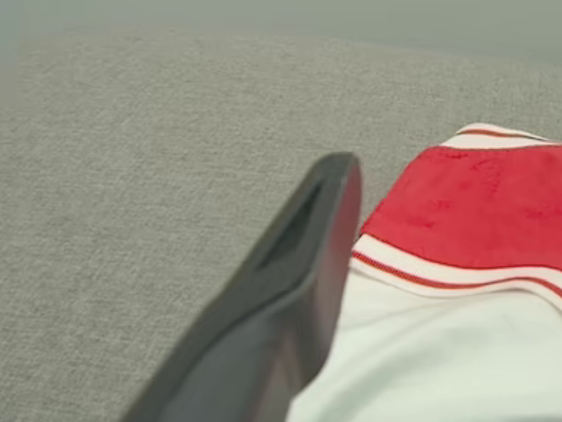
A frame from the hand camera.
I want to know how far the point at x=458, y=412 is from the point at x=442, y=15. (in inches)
24.9

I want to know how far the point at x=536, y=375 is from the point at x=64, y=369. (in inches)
6.3

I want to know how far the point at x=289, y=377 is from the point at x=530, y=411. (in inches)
5.8

